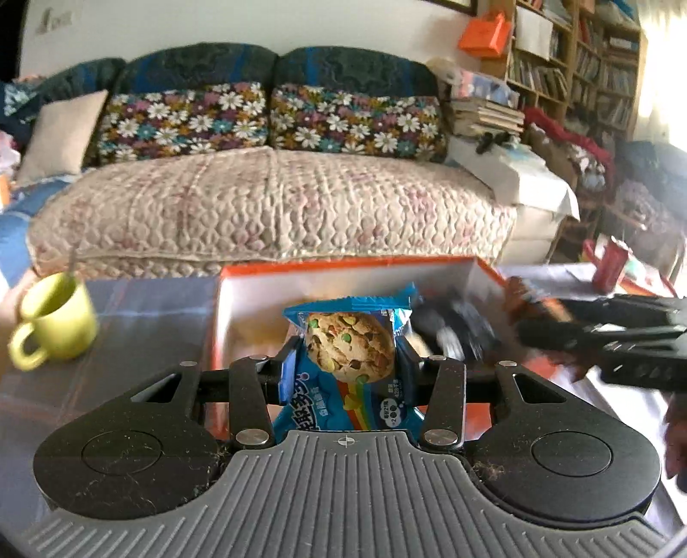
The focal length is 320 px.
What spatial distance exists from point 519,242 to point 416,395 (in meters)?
1.137

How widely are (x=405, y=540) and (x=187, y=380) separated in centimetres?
7.2

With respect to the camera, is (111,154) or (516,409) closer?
(516,409)

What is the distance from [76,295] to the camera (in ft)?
0.852

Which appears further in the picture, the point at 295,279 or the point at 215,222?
the point at 215,222

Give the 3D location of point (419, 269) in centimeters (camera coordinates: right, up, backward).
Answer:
(7.6, 0.0, -34.9)

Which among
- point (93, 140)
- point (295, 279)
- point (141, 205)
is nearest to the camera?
point (295, 279)

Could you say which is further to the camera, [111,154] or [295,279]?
[111,154]

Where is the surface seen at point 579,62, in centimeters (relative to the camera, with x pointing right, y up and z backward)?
(163.8, 149.2, -149.1)

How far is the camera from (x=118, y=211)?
63.9 cm

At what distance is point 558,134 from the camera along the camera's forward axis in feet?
4.248

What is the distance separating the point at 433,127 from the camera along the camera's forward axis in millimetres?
1278

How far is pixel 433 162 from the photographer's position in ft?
4.298

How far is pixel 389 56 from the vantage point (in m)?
1.323

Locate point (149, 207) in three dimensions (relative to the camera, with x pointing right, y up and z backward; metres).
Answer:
(-0.496, 0.154, -0.668)

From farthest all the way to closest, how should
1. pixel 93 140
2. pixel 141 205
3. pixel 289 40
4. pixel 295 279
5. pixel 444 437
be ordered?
1. pixel 289 40
2. pixel 93 140
3. pixel 141 205
4. pixel 295 279
5. pixel 444 437

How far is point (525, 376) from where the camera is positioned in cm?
8.5

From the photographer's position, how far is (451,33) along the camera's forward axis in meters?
1.453

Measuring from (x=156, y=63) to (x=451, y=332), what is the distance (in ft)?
5.093

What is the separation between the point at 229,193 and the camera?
74.5 centimetres

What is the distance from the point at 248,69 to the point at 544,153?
4.682 feet

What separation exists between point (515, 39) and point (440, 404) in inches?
81.46

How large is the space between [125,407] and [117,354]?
31.8cm
